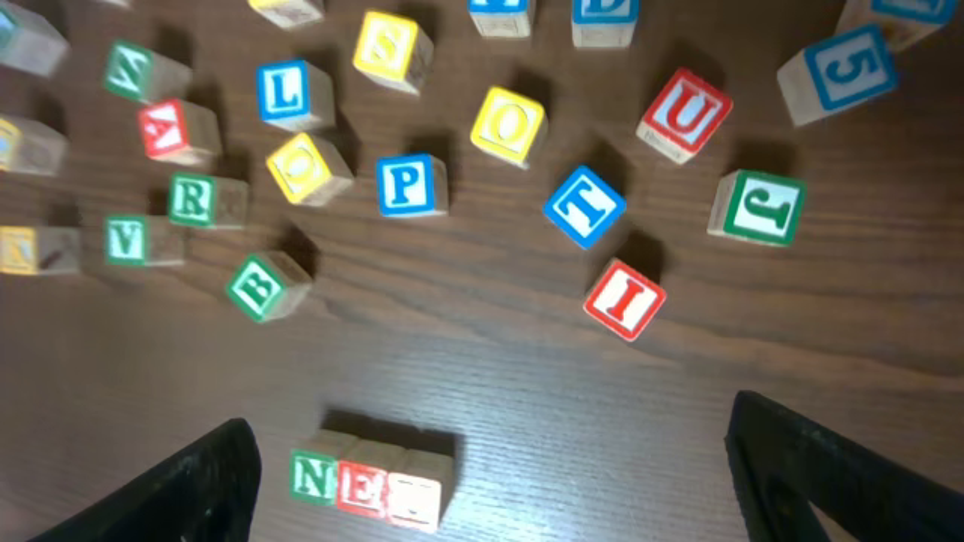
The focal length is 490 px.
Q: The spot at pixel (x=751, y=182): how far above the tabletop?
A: 3.0 cm
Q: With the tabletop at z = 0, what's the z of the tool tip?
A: 18.3 cm
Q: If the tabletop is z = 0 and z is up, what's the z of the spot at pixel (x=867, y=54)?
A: 3.0 cm
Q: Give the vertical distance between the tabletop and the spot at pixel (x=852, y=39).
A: 3.0 cm
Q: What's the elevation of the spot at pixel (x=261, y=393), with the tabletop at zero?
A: 0.0 cm
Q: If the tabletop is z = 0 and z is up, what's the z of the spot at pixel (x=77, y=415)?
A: 0.0 cm
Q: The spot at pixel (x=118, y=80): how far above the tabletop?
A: 2.9 cm
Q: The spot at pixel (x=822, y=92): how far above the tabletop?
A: 3.0 cm
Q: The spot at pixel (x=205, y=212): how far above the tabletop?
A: 3.0 cm
